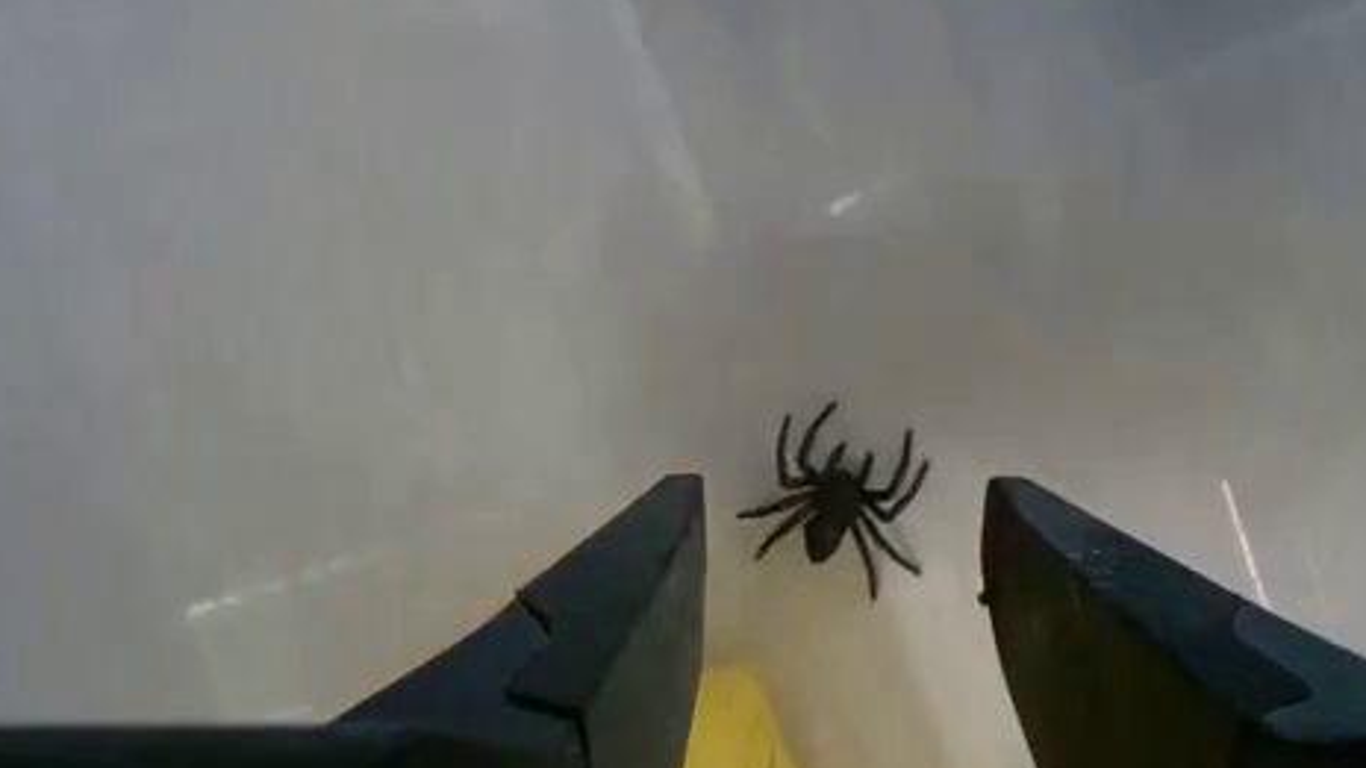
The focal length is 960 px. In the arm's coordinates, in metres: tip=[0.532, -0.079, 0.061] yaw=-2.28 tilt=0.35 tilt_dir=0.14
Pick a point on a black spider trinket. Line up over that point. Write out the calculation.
Black spider trinket: pixel (837, 498)
Where the gripper would land: (924, 438)
Error right in the picture ~ -0.015 m
Error up in the picture ~ -0.010 m
Picture right, in the arm's axes = (cos(yaw), sin(yaw)) = (cos(-2.28), sin(-2.28)) = (-0.651, -0.759)
Picture up, in the arm's axes = (-sin(yaw), cos(yaw)) = (0.759, -0.651)
Move = error right * picture right + error up * picture up = -0.015 * (-0.651, -0.759) + (-0.010) * (0.759, -0.651) = (0.002, 0.018) m
Goal = tip + move = (0.532, -0.079) + (0.002, 0.018) = (0.534, -0.061) m
Distance to move = sqrt(0.002**2 + 0.018**2) = 0.018 m
Already lined up (within 0.02 m)? 0.018 < 0.02, so yes
